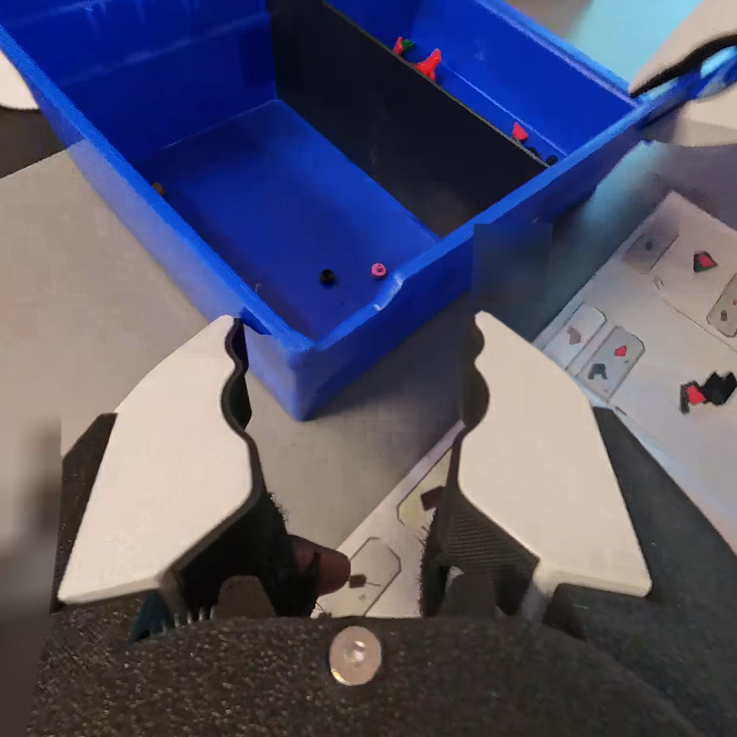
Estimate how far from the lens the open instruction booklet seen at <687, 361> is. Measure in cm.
24.2 cm

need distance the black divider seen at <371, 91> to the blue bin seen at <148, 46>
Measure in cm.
11.6 cm

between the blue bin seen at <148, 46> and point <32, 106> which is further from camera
point <32, 106>

